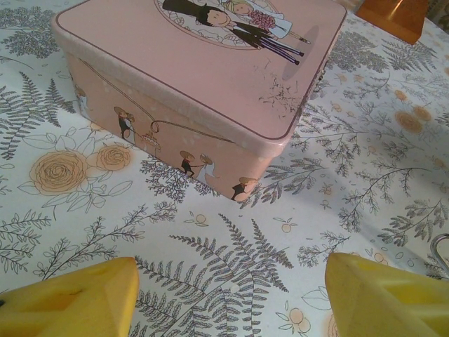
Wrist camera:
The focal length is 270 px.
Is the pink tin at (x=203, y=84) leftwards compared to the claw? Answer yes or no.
yes
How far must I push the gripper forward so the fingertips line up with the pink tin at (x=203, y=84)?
11.6 cm
